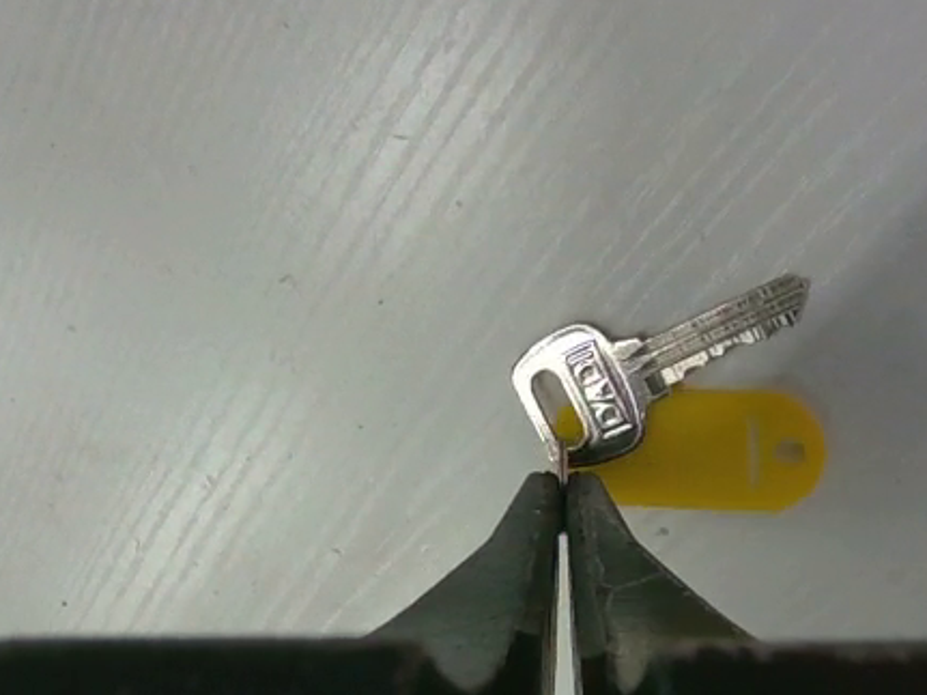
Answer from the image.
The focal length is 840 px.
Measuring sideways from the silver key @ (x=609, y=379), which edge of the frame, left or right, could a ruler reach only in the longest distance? Left
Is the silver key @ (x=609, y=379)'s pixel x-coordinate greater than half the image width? Yes
